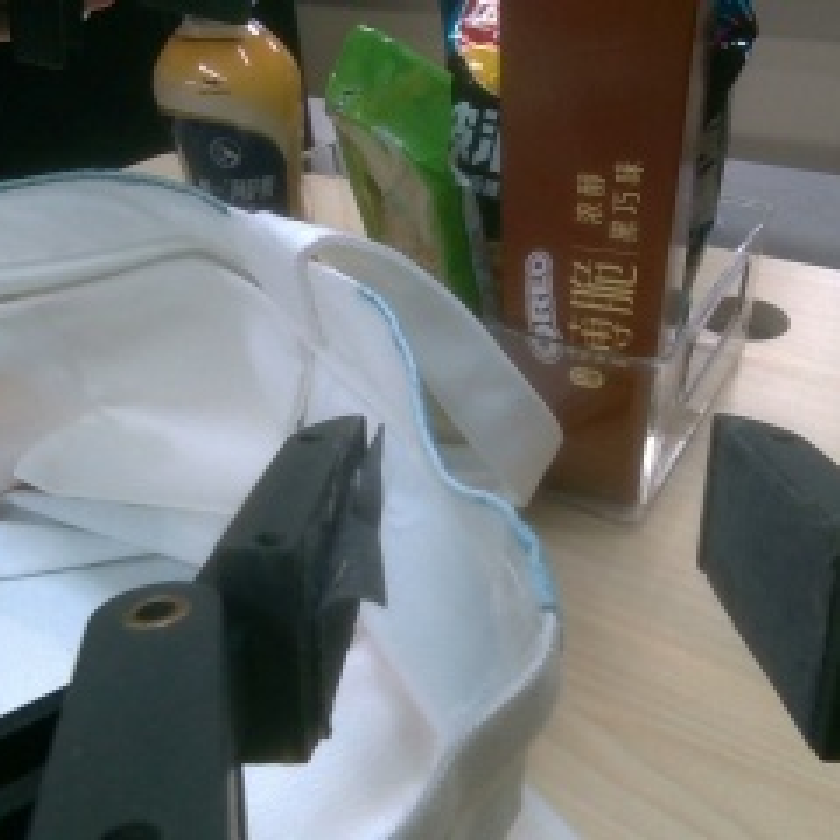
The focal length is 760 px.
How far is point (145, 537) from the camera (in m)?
0.283
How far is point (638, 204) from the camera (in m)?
0.225
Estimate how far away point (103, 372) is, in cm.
31.8
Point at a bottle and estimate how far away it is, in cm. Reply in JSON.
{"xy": [229, 85], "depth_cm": 29.7}
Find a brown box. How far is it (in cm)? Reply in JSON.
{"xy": [607, 61], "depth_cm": 20.5}
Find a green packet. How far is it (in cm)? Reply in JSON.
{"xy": [390, 106], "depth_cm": 26.6}
